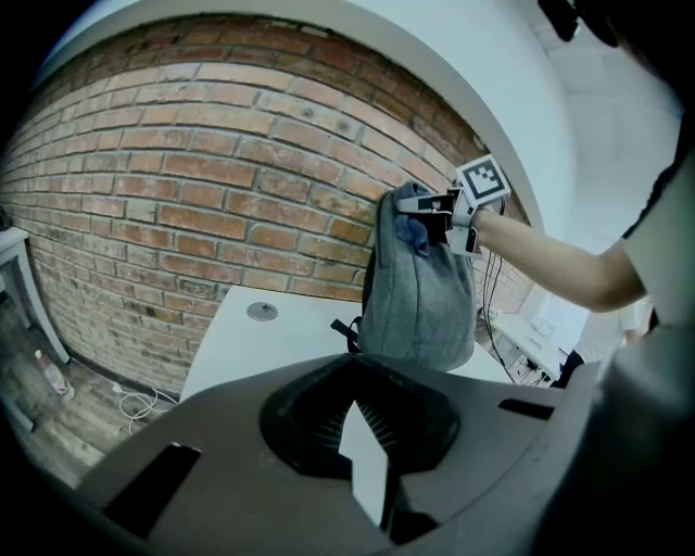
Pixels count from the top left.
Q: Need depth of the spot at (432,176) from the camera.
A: The spot at (432,176) sits about 41.4cm away.
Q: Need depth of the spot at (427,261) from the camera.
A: The spot at (427,261) sits about 28.1cm away.
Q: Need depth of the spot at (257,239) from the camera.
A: The spot at (257,239) sits about 34.6cm away.
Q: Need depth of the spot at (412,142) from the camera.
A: The spot at (412,142) sits about 35.4cm away.
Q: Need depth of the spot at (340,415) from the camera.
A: The spot at (340,415) sits about 8.8cm away.
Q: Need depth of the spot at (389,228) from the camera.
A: The spot at (389,228) sits about 29.2cm away.
